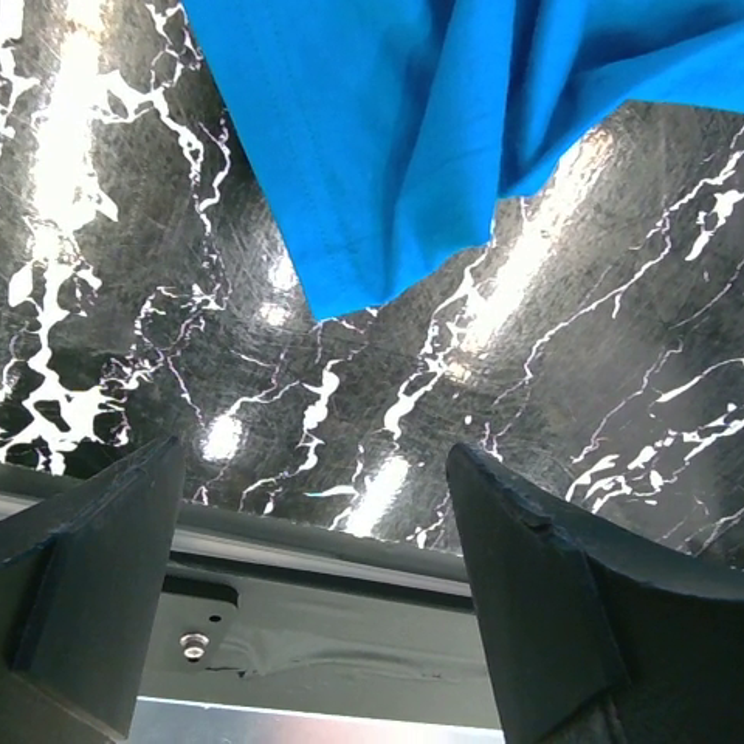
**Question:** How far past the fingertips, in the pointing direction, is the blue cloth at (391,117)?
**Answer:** 9.1 cm

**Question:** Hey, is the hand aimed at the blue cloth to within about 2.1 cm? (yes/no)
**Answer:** no

